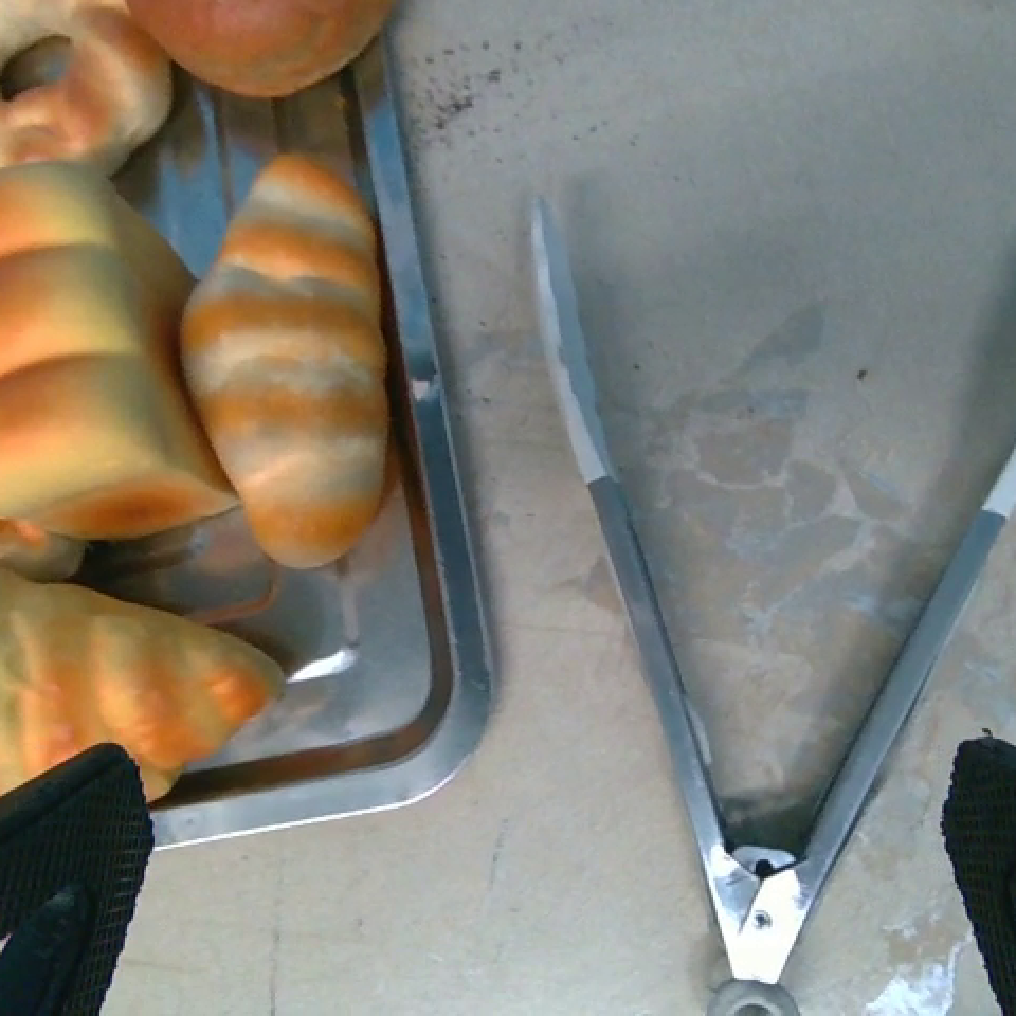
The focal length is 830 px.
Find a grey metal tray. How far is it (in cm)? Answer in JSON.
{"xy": [377, 640], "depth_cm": 25.7}
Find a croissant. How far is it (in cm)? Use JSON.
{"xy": [15, 676], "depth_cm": 20.9}
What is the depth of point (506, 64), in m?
0.293
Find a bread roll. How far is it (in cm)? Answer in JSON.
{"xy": [284, 348], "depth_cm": 23.7}
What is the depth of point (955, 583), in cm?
24.0
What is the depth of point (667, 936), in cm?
23.2
